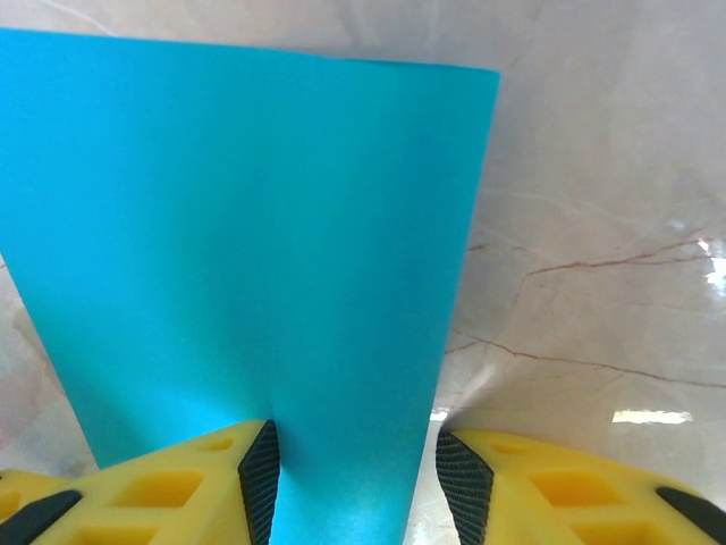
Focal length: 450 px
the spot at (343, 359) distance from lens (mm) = 78
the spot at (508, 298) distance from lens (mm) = 68
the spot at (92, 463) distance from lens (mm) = 130
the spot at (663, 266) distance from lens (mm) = 60
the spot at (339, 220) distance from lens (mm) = 66
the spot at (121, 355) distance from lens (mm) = 97
